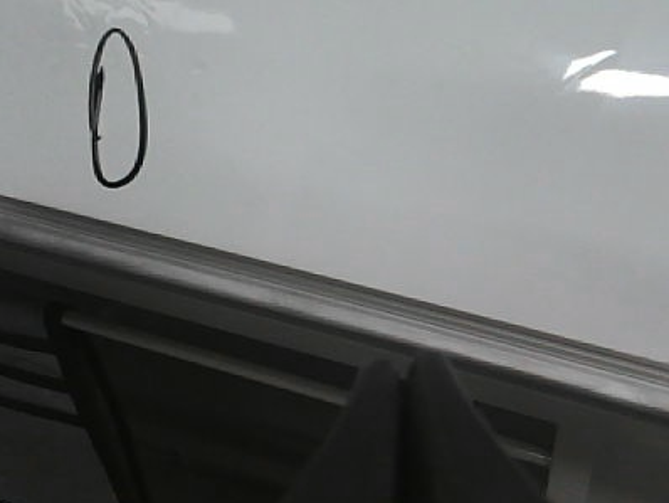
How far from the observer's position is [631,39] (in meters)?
0.277

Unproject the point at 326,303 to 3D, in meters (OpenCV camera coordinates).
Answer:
(-0.003, 0.021, 0.343)

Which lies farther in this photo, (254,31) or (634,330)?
(254,31)

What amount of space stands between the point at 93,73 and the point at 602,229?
0.751 feet

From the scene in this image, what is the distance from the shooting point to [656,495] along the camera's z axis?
0.394m

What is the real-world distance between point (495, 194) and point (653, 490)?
7.19 inches

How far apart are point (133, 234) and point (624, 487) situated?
260 mm

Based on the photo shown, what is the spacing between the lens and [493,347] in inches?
12.65

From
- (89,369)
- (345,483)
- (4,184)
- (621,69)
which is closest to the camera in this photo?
(345,483)

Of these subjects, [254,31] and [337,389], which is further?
[337,389]

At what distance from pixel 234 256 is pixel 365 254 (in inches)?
2.37

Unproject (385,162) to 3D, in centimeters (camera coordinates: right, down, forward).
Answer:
(2.0, -3.5, 32.5)

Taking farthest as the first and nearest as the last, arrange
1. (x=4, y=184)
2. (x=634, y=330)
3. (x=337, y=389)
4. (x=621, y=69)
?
(x=337, y=389) → (x=4, y=184) → (x=634, y=330) → (x=621, y=69)

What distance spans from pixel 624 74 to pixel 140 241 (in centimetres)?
21.8

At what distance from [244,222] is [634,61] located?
0.172 meters

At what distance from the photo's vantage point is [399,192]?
32.5cm

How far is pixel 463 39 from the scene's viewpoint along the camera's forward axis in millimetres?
301

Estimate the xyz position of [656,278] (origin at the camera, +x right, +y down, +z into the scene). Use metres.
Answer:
(0.117, 0.010, 0.293)

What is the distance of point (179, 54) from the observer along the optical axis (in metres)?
0.352

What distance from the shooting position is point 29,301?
50.8cm

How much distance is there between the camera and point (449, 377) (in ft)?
0.348

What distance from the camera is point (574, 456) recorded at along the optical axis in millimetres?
394

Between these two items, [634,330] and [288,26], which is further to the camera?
[288,26]
